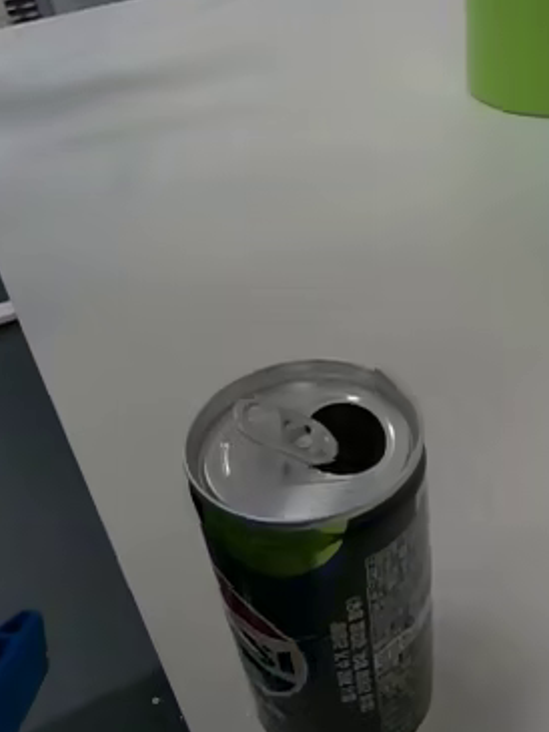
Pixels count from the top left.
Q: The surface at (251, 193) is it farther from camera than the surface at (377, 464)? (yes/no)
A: yes
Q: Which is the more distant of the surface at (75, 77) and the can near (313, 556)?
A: surface at (75, 77)
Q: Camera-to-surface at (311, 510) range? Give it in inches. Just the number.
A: 6.1
